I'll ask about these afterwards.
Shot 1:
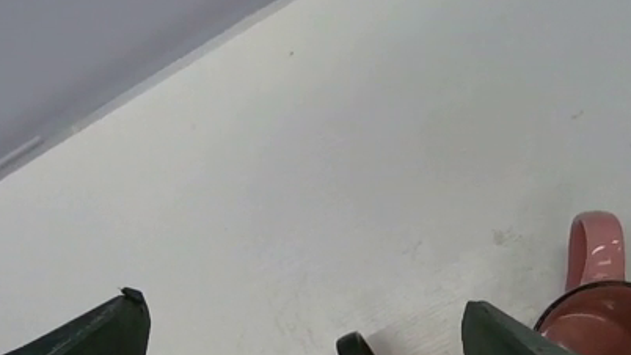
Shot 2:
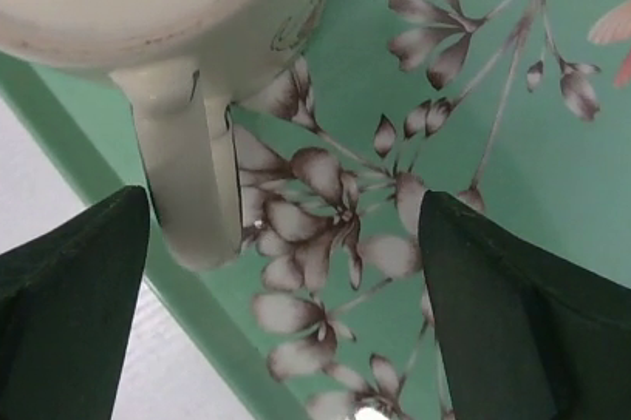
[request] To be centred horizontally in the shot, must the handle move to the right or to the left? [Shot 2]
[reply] Right
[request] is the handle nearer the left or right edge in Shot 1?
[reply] Right
